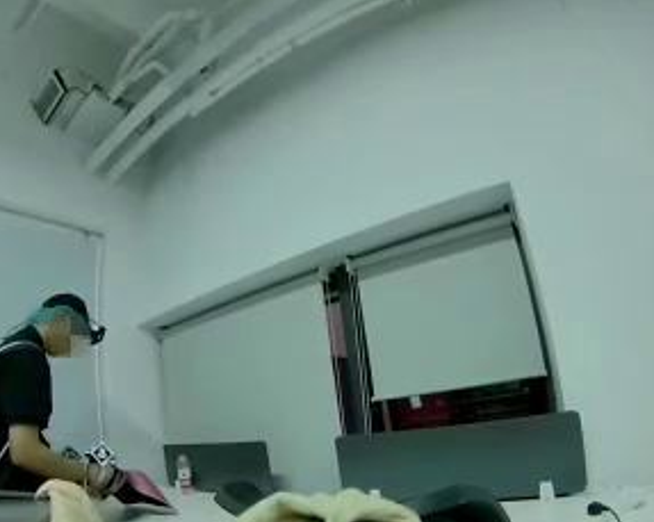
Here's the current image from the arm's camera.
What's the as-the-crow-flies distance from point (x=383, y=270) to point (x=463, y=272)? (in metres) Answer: Best guess: 0.337 metres.
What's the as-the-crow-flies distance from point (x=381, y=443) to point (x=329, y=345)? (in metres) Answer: Best guess: 0.528 metres.
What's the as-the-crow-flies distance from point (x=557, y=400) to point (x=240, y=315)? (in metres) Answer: Best guess: 1.489 metres.
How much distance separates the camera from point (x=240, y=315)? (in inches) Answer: 69.9 inches from the camera.
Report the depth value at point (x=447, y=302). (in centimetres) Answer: Point (x=447, y=302) sits about 129.2 centimetres away.
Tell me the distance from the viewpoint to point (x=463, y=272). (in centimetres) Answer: That's 129.6 centimetres.
